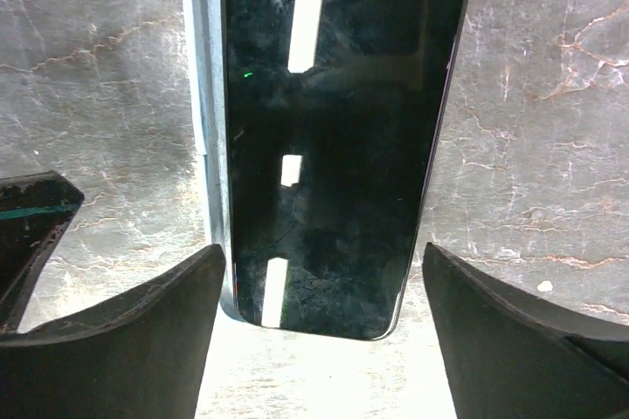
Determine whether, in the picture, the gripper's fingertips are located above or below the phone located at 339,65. below
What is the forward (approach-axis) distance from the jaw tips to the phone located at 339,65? 1.3 inches
